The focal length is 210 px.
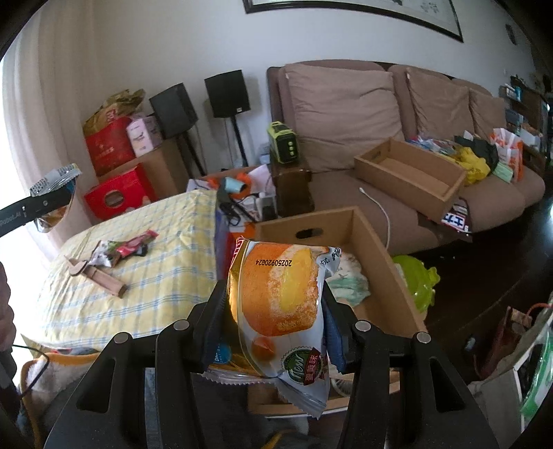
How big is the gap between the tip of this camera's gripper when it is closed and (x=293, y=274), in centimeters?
3.7

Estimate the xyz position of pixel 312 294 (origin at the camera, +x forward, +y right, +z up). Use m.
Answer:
(0.091, 0.019, -0.029)

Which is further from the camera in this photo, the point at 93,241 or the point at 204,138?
the point at 204,138

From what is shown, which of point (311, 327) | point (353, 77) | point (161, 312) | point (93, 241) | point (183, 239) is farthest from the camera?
point (353, 77)

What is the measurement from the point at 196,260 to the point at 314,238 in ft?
0.987

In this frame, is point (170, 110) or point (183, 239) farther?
point (170, 110)

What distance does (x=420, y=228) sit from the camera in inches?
19.96

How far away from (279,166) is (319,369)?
0.505 m

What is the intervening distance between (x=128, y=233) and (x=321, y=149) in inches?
28.58

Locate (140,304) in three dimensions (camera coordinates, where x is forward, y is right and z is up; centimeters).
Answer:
(23.1, -17.4, -9.9)

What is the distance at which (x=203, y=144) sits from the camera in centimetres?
110.9

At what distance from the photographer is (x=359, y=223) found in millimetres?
430

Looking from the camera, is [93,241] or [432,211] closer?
[93,241]

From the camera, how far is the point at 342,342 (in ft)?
0.221

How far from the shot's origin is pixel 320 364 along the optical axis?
0.082 meters

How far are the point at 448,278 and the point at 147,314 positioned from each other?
1.098 metres

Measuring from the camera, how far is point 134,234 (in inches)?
15.06

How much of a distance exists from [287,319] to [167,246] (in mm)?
294

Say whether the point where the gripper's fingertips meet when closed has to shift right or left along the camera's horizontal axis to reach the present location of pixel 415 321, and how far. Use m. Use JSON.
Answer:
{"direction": "right", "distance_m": 0.196}

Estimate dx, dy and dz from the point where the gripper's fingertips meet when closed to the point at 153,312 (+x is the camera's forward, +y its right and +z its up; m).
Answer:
(0.088, -0.145, -0.065)

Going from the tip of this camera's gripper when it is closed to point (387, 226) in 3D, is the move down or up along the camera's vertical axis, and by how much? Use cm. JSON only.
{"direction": "up", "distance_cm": 4.6}

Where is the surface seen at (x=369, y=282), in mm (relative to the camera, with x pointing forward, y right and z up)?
(405, 208, -111)

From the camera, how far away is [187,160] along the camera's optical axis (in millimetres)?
1074

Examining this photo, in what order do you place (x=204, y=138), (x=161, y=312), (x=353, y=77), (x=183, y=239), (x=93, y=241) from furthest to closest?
(x=204, y=138)
(x=353, y=77)
(x=93, y=241)
(x=183, y=239)
(x=161, y=312)

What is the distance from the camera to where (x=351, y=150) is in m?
0.769

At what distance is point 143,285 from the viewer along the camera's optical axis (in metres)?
0.259

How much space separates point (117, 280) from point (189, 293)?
13.7 centimetres
